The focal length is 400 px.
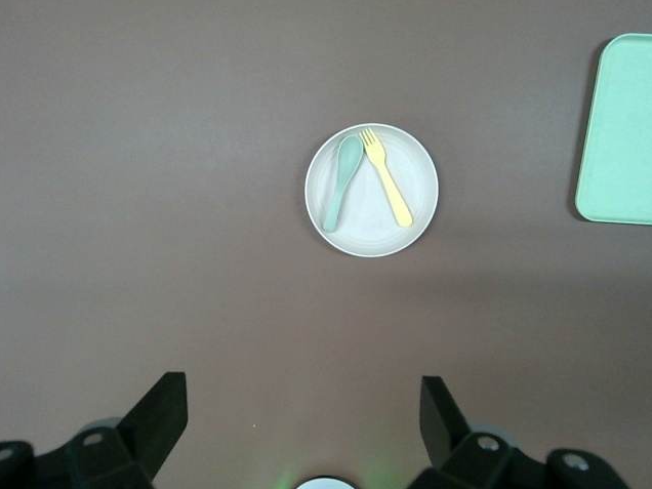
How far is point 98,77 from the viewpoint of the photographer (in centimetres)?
60.8

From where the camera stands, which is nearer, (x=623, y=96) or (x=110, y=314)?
(x=623, y=96)

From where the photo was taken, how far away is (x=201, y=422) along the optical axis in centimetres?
69.2

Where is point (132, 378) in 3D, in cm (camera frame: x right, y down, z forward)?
(-33.5, 23.3, 68.5)

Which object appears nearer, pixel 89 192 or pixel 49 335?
pixel 89 192

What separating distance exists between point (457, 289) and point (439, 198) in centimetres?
15.0

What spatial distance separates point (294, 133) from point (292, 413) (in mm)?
467

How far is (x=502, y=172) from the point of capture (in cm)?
60.5

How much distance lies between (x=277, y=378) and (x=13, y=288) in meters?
0.470

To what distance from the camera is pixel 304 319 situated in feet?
2.148

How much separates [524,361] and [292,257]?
16.47 inches

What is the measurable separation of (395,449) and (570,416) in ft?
0.987

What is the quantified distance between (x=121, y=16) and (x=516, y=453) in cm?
72.3

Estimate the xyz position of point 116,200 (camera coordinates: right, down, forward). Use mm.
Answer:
(-336, -71, 637)

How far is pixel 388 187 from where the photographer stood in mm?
605

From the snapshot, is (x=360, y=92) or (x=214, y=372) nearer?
(x=360, y=92)

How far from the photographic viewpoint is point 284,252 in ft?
2.098

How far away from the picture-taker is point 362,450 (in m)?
0.687

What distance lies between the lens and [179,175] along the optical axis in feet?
2.055

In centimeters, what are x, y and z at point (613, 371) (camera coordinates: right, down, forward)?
(47.4, 21.0, 64.3)

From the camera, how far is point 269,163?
0.619 m
